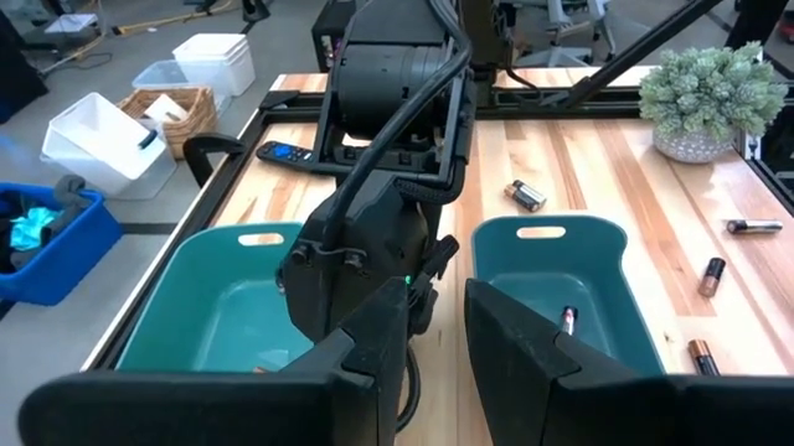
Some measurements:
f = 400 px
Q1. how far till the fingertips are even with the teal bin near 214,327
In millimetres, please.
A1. 258 mm forward.

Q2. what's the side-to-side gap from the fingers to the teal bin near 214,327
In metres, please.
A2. 0.206 m to the left.

